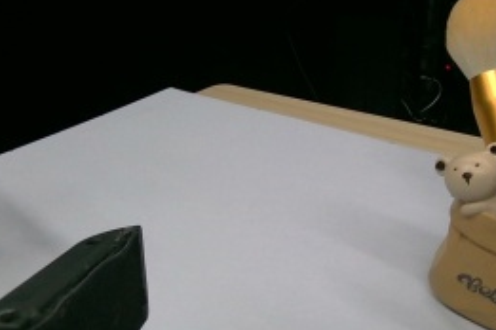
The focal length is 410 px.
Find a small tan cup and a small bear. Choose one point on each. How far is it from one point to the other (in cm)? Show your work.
Small tan cup: at (483, 272), depth ≈ 21.6 cm
Small bear: at (474, 171), depth ≈ 19.8 cm
Offset across the image ≈ 5.3 cm
Depth offset = 21.6 - 19.8 = 1.8 cm
Distance = sqrt(offset across the image^2 + depth offset^2) = sqrt(5.3^2 + 1.8^2) = 5.6 cm
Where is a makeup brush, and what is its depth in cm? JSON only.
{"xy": [487, 23], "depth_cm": 21.9}
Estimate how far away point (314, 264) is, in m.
0.30
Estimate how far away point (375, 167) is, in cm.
40.0
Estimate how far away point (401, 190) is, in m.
0.36
